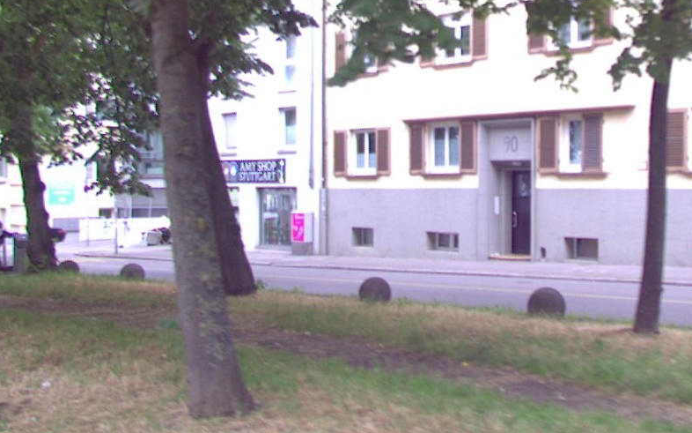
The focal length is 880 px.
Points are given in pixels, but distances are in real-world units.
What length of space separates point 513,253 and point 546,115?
156 inches

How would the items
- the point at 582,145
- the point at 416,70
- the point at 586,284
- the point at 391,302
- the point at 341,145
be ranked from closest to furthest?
the point at 391,302 < the point at 586,284 < the point at 582,145 < the point at 416,70 < the point at 341,145

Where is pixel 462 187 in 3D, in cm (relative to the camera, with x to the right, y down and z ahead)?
(326, -79, 2404)

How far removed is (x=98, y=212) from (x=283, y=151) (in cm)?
2266

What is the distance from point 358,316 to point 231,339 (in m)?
1.54

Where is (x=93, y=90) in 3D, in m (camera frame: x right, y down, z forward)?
(-4.44, -2.22, 16.79)

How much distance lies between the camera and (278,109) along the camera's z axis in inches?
1208

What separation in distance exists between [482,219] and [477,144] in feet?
6.48

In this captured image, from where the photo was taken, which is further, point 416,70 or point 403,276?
point 416,70

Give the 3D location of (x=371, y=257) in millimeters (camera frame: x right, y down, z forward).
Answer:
(861, 1228, 26931)

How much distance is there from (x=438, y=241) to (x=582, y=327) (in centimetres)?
1621

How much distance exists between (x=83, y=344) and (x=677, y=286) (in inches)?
448

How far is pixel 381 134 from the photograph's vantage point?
86.9 feet

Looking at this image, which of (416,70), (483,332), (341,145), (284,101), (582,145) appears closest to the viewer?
(483,332)

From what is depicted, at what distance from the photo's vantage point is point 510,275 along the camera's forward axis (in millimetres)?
19737

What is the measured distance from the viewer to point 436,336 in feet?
27.7

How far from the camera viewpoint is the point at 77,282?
1751 cm

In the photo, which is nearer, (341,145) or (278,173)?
(341,145)

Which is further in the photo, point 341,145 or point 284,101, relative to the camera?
point 284,101

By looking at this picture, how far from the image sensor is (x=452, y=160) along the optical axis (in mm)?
24699

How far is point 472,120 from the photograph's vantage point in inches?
933

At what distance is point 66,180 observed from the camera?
4903cm

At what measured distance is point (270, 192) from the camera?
3419 centimetres
